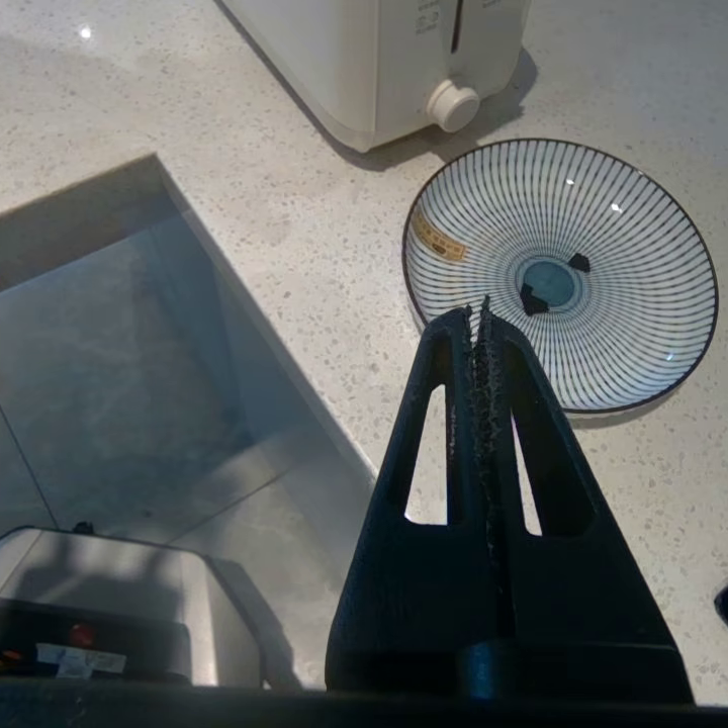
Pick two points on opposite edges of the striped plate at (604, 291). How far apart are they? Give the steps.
True size ≈ 18.6 cm
Edge pixels: (420, 189), (707, 348)
Size in pixels = √((707 - 420)² + (348 - 189)²) = 328 px
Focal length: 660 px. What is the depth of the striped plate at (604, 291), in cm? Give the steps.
Distance from the camera = focal length · true size / size in pixels = 660 · 18.6 / 328 = 37.4 cm
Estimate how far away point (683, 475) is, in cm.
35.9
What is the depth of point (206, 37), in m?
0.450
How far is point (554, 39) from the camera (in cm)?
49.5
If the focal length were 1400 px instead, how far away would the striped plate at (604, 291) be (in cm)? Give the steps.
Distance from the camera = focal length · true size / size in pixels = 1400 · 18.6 / 328 = 79.4 cm
